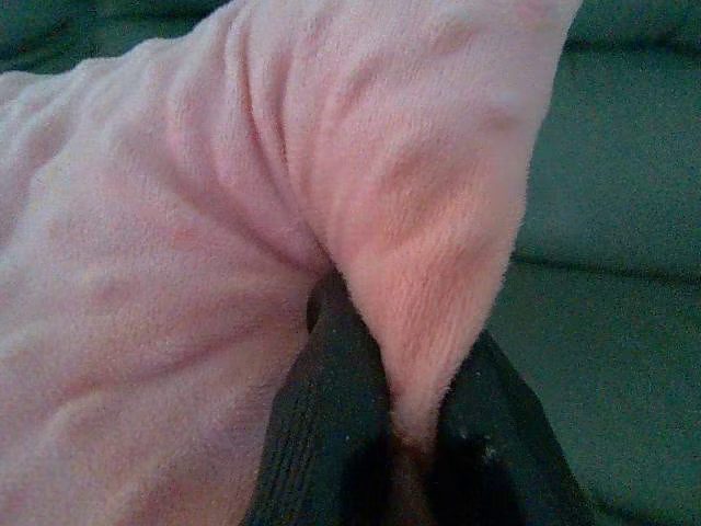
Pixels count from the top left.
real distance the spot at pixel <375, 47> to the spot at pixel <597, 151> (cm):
47.4
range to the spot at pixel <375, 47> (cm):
7.8
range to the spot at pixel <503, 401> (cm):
6.0
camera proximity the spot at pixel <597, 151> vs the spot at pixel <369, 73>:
spot at pixel <369, 73>
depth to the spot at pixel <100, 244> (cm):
9.7
